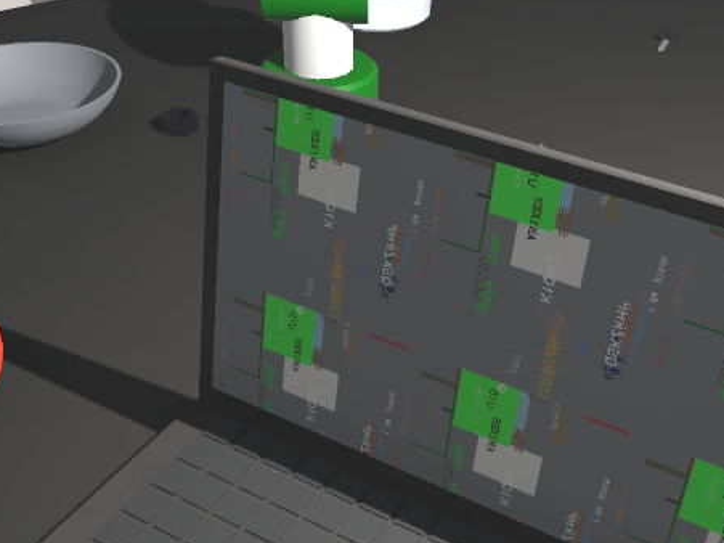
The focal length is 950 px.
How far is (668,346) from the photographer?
37.0 centimetres

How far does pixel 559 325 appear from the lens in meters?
0.39

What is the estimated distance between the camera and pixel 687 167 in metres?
0.75

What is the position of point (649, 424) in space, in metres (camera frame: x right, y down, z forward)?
(0.120, 0.064, 0.386)

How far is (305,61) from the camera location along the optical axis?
2.599 feet

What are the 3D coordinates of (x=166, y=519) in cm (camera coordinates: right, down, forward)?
(-9.0, 11.5, 45.4)

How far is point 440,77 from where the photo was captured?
2.913 ft

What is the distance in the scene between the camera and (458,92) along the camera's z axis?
863 mm

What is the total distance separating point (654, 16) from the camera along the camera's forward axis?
103.0 cm

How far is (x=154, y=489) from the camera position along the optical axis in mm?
470

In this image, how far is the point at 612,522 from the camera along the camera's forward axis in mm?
413
